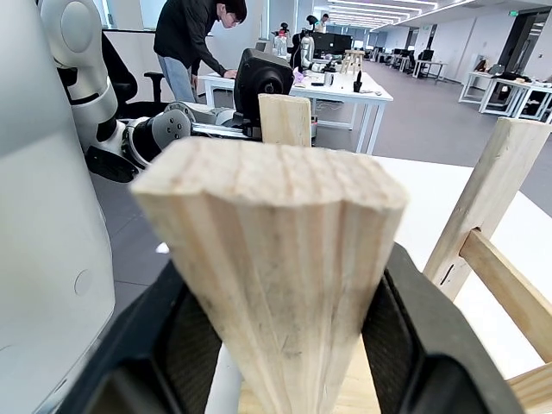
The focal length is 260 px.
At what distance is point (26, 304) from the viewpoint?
6.84 inches

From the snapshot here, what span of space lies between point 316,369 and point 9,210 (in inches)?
8.08

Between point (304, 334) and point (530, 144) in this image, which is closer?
point (304, 334)

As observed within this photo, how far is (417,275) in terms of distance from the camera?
64 millimetres

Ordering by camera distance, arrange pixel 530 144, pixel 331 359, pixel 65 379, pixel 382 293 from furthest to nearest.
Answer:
pixel 65 379 > pixel 530 144 > pixel 331 359 > pixel 382 293

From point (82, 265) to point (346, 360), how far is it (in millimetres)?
234

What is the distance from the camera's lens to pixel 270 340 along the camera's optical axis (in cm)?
7.4

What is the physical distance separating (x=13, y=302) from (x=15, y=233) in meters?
0.04

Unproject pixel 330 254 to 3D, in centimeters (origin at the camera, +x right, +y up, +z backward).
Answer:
(1.0, -0.8, -5.9)

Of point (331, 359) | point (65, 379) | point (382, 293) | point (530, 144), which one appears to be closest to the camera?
point (382, 293)

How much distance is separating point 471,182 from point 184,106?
307mm

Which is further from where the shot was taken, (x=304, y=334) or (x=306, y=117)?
(x=306, y=117)

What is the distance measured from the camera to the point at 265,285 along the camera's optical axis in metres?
0.06

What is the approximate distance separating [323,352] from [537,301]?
0.448ft

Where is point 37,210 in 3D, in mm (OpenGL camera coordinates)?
(-170, 6, -178)

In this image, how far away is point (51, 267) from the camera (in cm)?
19.0

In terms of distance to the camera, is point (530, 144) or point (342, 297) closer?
point (342, 297)

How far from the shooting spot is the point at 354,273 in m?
0.06

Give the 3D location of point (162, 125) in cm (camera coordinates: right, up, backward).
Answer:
(-14.9, 11.4, -31.4)

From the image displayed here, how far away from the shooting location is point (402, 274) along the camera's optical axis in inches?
2.49

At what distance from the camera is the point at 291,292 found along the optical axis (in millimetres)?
64

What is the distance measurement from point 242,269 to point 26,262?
198 mm

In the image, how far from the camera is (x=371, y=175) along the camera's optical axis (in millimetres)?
61
